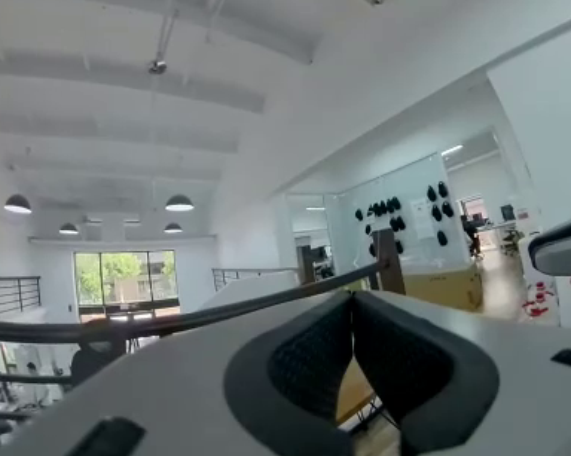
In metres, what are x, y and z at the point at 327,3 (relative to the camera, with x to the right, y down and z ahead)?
(0.291, -2.344, 1.625)

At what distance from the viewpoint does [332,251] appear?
182.53 inches

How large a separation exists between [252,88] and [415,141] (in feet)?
9.447

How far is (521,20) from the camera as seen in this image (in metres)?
0.470

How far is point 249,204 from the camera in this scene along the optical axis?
15.175ft

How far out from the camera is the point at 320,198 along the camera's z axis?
5.045 metres

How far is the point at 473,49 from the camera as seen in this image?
0.807 meters

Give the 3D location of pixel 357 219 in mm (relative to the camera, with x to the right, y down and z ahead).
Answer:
(1469, -158, 4473)

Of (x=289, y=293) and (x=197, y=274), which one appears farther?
(x=197, y=274)

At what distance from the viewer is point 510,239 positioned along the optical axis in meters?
3.797

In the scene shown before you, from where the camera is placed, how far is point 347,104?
1906 mm

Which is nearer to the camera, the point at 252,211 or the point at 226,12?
the point at 226,12

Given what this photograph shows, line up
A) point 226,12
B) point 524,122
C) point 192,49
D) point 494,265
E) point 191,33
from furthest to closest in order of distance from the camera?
point 494,265 > point 192,49 > point 191,33 > point 226,12 > point 524,122

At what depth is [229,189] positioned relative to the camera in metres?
5.255

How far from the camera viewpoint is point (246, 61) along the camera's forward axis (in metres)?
2.619

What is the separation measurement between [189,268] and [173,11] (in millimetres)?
6036

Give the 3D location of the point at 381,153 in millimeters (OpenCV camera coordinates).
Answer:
(1752, -1368, 3727)

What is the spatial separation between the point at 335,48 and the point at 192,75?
2.094 m

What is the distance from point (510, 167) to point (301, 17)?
10.836 ft

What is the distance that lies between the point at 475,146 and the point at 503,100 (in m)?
4.786

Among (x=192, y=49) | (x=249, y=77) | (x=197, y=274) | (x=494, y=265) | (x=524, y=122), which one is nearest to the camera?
(x=524, y=122)

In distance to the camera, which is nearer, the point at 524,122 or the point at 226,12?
the point at 524,122

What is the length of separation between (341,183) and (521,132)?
400.7 centimetres
